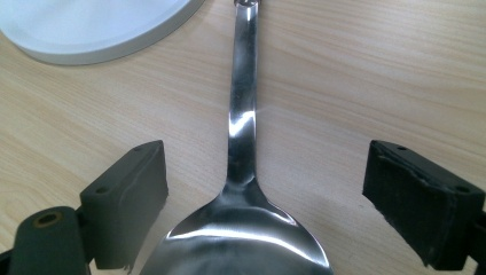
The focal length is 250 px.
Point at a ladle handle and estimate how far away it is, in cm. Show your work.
Pixel: (242, 146)
Edges: (230, 91), (254, 92)
Apparent span = √((254 - 230)² + (92 - 91)²) = 24 px
Physical span ≈ 1.6 cm
Depth = focal length · physical span / apparent span = 250 · 1.6 / 24 = 16.7 cm
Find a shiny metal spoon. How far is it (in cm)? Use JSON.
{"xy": [238, 237], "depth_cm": 10.6}
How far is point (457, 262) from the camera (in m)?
0.067
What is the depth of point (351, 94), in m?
0.164
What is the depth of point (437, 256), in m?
0.067
